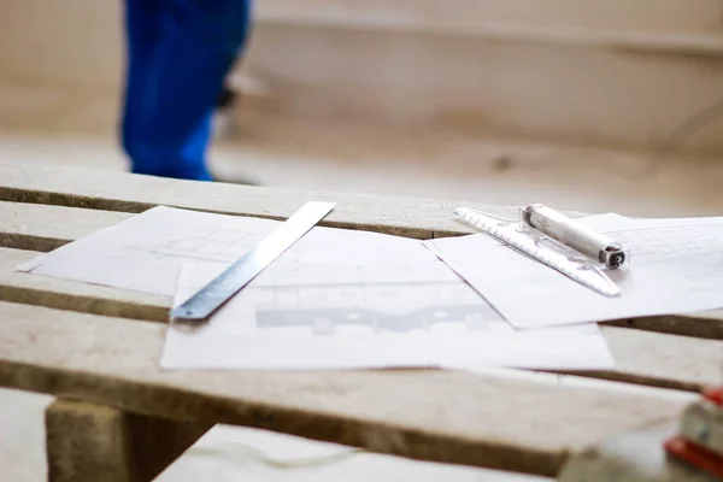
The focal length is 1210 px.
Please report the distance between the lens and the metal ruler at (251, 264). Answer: From the lens, the metal ruler at (251, 264) is about 887mm away.
